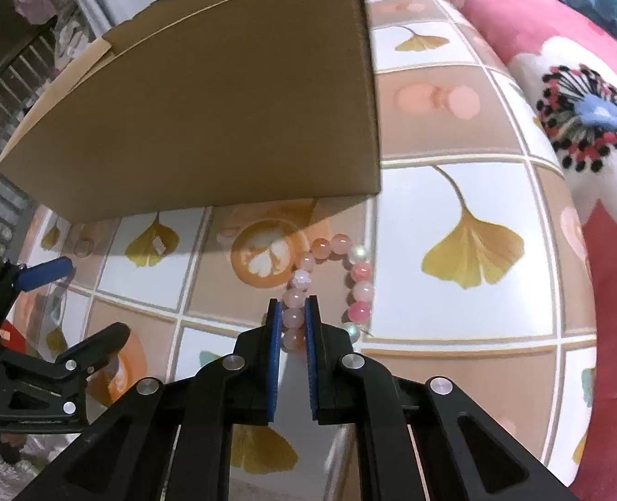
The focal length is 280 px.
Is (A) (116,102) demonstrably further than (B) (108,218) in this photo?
No

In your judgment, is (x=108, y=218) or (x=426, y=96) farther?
(x=108, y=218)

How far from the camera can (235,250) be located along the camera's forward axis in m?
0.153

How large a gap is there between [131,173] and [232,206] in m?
0.065

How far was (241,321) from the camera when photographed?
13.5 centimetres

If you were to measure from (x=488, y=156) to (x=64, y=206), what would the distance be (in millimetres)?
319

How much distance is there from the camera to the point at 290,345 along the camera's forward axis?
0.403 feet

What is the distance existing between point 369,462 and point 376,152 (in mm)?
112

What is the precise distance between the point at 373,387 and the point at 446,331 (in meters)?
0.058

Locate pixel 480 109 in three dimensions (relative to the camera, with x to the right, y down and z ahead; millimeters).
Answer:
(112, -88, 140)

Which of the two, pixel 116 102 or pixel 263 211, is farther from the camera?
pixel 263 211

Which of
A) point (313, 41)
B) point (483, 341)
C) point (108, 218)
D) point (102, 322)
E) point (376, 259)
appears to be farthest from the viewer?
point (108, 218)

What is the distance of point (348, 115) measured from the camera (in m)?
0.096

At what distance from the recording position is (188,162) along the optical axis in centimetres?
12.7

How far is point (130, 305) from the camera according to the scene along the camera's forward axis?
156mm

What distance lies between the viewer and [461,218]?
0.122 meters

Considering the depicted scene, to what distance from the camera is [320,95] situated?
87mm

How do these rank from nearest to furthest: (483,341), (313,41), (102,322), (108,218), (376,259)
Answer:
(313,41)
(483,341)
(376,259)
(102,322)
(108,218)

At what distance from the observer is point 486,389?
0.296 ft

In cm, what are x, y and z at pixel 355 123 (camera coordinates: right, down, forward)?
(1.8, -4.8, 9.9)

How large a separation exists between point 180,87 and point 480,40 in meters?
0.274

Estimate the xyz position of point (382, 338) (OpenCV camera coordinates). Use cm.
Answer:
(3.2, 3.8, 11.5)

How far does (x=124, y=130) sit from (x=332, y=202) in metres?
0.112
